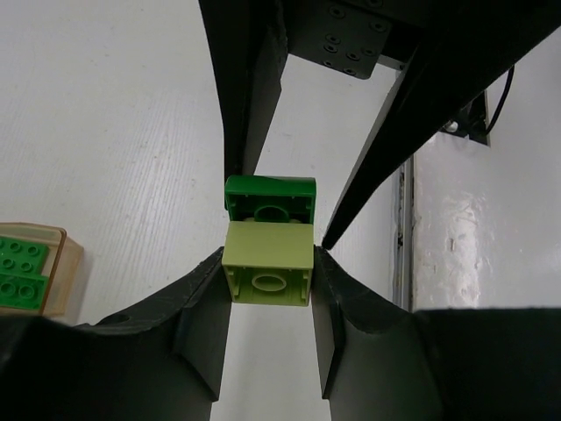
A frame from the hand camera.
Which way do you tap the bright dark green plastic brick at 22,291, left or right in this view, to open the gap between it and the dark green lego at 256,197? Left.
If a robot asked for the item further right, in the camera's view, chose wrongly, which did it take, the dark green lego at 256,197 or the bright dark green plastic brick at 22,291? The bright dark green plastic brick.
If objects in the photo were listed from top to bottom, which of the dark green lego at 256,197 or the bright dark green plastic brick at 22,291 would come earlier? The dark green lego.
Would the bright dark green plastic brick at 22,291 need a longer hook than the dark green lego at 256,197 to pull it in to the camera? Yes.
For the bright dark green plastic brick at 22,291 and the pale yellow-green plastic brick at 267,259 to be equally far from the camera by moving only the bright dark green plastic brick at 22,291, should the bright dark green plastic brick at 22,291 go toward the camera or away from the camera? Toward the camera.
